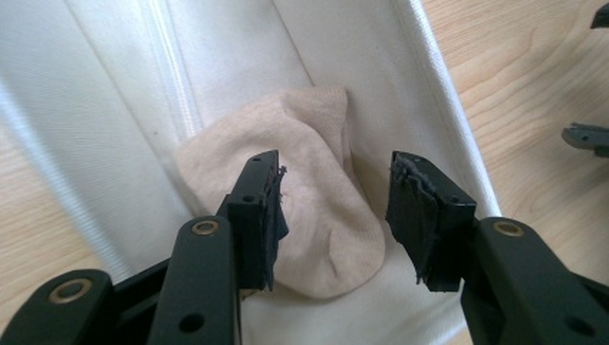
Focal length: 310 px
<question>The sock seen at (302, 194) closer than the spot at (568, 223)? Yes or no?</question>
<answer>yes</answer>
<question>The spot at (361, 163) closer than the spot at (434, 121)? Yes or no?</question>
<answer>no</answer>
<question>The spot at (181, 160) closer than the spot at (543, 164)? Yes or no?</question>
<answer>yes</answer>
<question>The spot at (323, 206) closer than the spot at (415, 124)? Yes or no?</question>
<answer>no</answer>
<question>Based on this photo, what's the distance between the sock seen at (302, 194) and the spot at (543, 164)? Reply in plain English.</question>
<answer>In the real scene, the sock seen at (302, 194) and the spot at (543, 164) are separated by 23cm, point to point.</answer>
